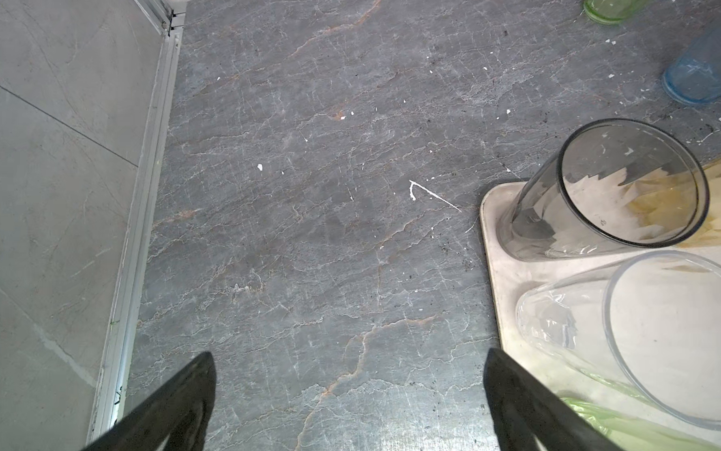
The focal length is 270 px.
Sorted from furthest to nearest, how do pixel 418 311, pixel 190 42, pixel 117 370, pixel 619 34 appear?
1. pixel 190 42
2. pixel 619 34
3. pixel 117 370
4. pixel 418 311

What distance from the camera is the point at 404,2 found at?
1.359ft

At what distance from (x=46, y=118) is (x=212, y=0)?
312mm

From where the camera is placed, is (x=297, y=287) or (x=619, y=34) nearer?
(x=297, y=287)

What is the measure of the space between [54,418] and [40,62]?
1.277ft

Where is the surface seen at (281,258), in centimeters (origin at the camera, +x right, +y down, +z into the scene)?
(-9.7, 3.7, 33.0)

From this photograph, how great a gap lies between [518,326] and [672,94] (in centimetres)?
33.1

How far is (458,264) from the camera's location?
0.31 m

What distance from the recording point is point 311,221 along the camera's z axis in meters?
0.34

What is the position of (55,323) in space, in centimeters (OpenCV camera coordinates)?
(-36.0, 10.8, 31.3)

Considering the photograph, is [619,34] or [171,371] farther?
[619,34]

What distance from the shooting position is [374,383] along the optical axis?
0.949ft

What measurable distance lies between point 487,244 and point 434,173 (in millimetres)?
99

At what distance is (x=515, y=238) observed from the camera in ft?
0.88

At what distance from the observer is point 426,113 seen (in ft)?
1.19

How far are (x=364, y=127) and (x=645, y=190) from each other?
0.28 m

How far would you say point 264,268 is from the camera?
1.078ft

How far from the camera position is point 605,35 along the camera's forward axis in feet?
1.21

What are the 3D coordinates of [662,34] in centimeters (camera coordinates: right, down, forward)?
(39.7, -23.5, 36.4)

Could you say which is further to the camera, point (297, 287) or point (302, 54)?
point (302, 54)

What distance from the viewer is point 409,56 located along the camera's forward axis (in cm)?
38.7

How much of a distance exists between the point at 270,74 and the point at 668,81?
0.52 meters

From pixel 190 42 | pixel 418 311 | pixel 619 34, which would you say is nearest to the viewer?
pixel 418 311
